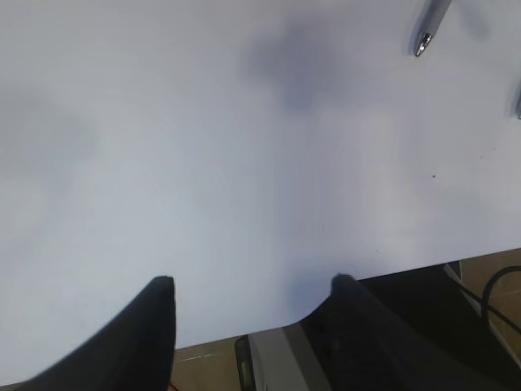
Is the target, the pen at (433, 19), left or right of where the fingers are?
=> right
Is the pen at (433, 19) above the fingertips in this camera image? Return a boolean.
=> true
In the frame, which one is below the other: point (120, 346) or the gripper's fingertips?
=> point (120, 346)
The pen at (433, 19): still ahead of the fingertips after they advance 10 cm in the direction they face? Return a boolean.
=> true
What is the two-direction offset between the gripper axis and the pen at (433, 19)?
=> right: 13.3 cm, up: 7.9 cm
